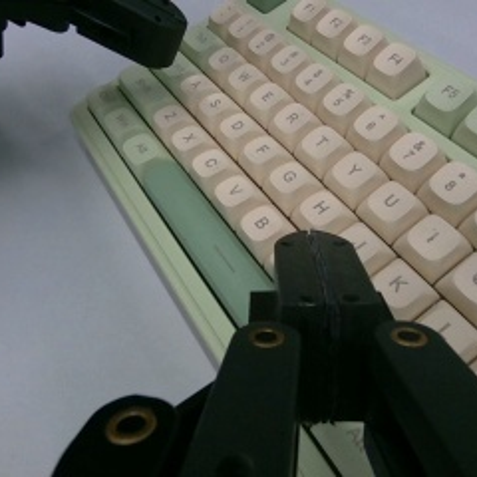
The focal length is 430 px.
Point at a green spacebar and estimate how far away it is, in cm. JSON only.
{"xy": [235, 277], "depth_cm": 14.7}
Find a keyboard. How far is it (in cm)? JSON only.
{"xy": [305, 128], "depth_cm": 17.5}
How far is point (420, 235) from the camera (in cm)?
13.9
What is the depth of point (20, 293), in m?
0.193
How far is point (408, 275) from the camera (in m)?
0.134
